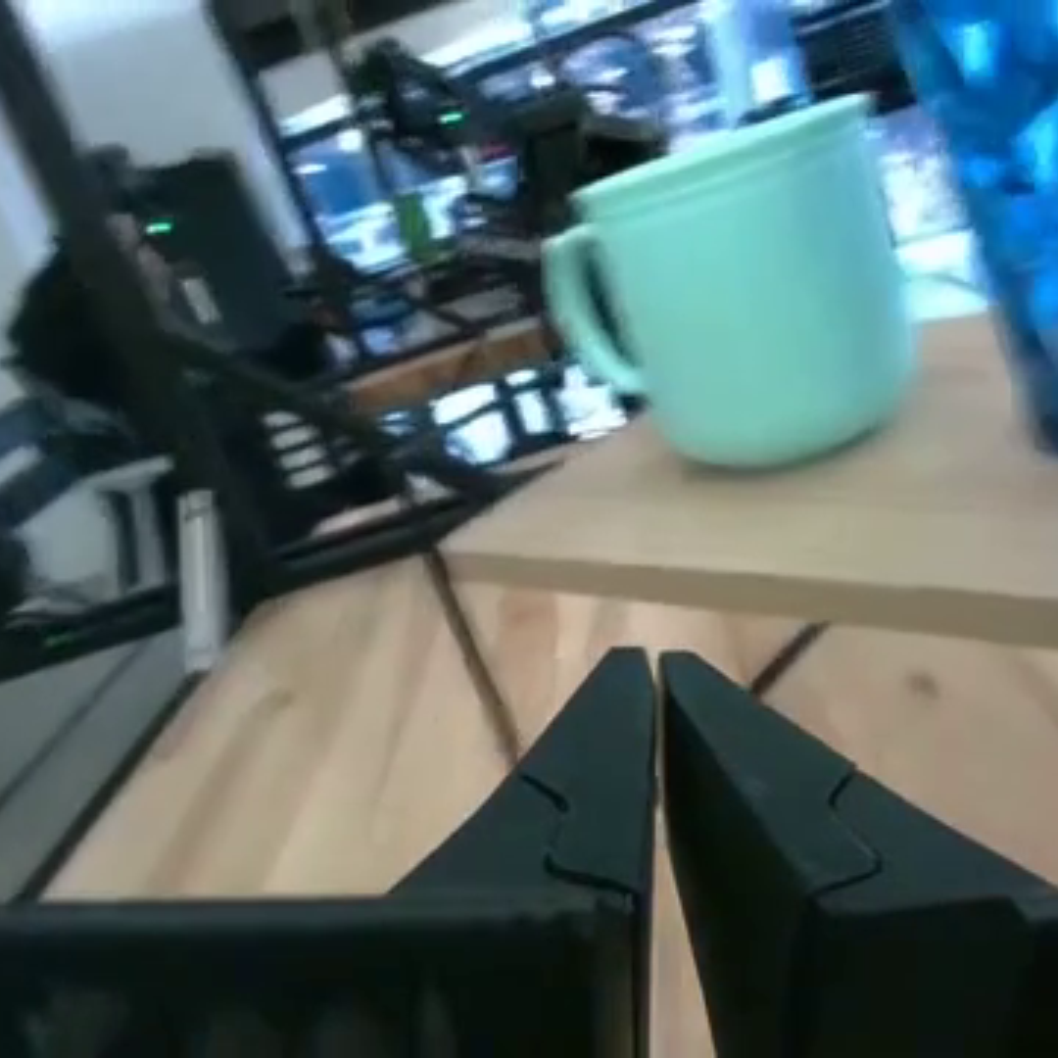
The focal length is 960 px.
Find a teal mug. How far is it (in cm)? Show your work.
Position in the image: (736, 245)
Edges: (694, 148), (773, 464)
Apparent span = √((773 − 694)² + (464 − 148)²) = 326 px
Actual span ≈ 8.6 cm
Distance = focal length × actual span ÷ apparent span = 960 × 8.6 ÷ 326 = 25.3 cm
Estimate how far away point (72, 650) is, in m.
0.84
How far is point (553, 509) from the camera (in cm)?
31.2
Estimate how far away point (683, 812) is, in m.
0.09
